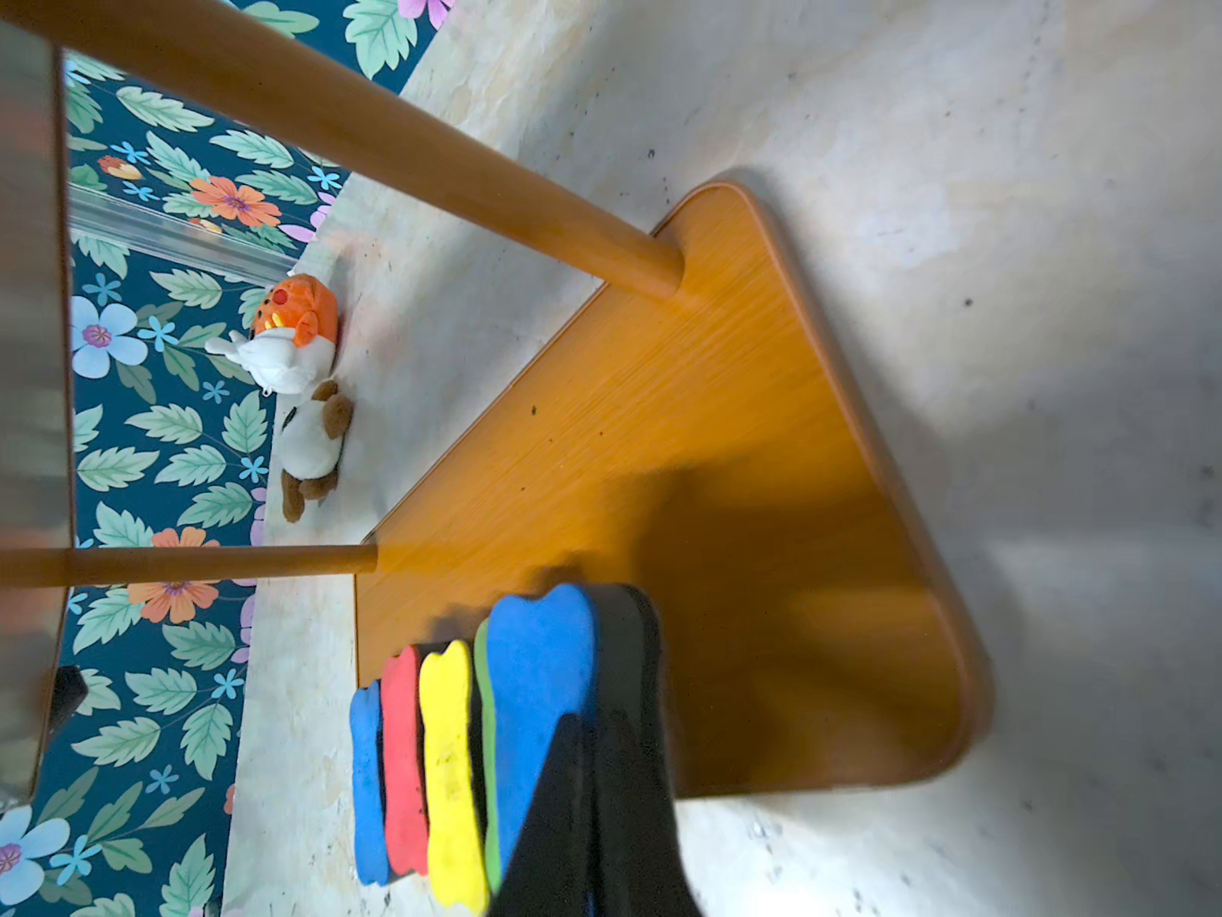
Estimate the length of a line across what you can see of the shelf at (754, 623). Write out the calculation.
True size ~ 16.6 cm
Edges: (505, 391), (921, 779)
Size in the image = sqrt((921 - 505)**2 + (779 - 391)**2) = 569 px
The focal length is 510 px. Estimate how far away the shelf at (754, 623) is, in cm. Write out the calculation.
Depth = focal length * true size / size in the image = 510 * 16.6 / 569 = 14.9 cm
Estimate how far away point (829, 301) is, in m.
0.121
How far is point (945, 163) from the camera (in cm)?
10.5
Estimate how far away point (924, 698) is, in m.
0.092
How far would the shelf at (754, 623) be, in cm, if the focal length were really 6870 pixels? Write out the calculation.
Depth = focal length * true size / size in the image = 6870 * 16.6 / 569 = 200.4 cm
